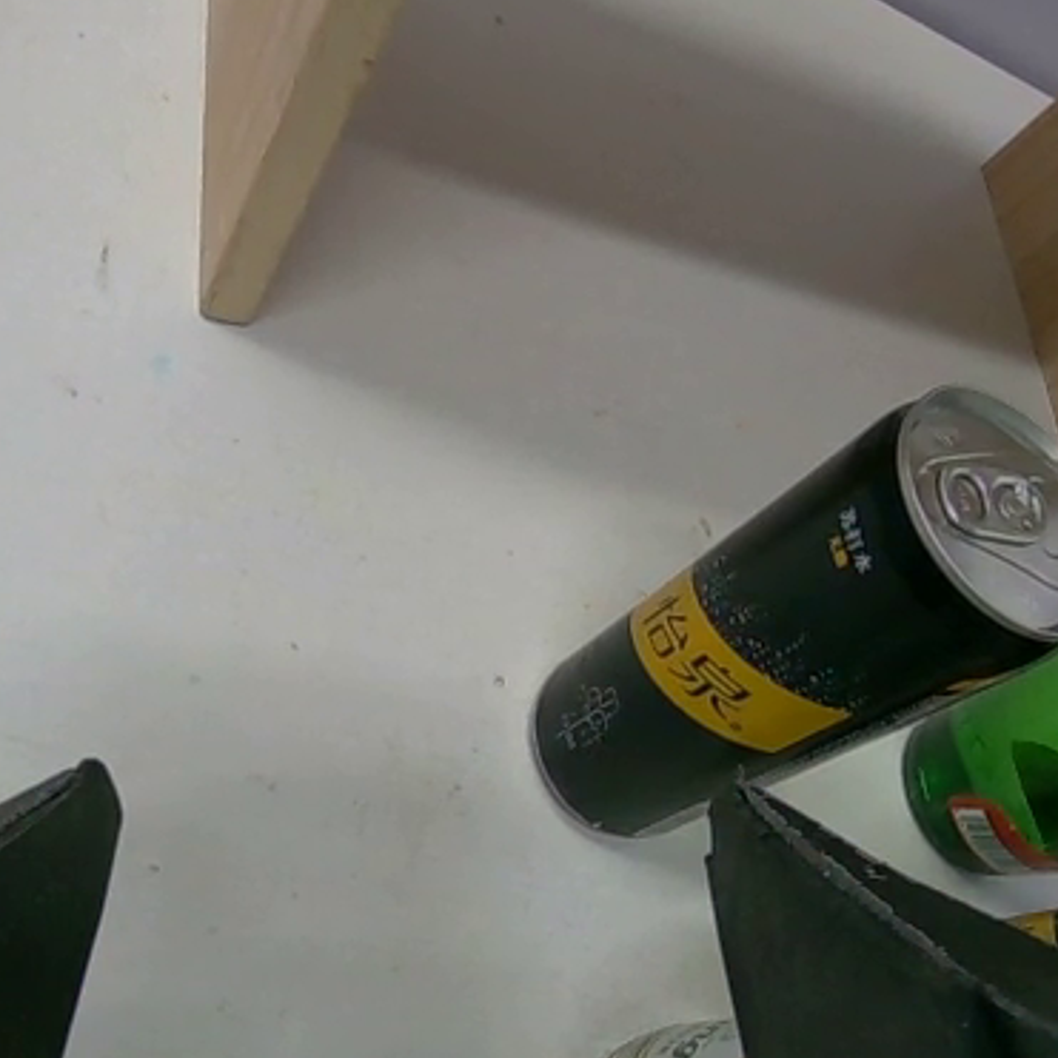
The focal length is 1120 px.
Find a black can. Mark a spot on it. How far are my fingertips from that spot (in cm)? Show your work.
Where the fingertips would meet: at (407, 801), depth ≈ 14.9 cm
Black can: at (942, 554), depth ≈ 19.6 cm
Forward = object depth − fingertip depth = 19.6 − 14.9 = 4.7 cm
Right of the fingertips ≈ 9.3 cm
Down from the fingertips ≈ -3.8 cm
Distance = √(forward² + right² + down²) = √(4.7² + 9.3² + (-3.8)²) = 11.1 cm
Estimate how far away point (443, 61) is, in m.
0.399
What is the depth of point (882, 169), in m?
0.502
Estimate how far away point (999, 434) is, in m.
0.217
